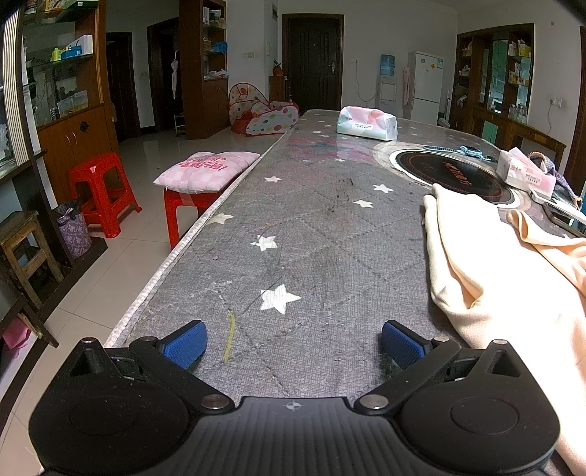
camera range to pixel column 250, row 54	10.4 feet
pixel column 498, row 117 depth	5.2 feet
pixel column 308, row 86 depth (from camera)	13.2 feet
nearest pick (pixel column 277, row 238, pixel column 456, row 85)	Pixel column 277, row 238
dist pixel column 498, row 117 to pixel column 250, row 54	11.1 feet
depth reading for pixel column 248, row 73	11.0 feet
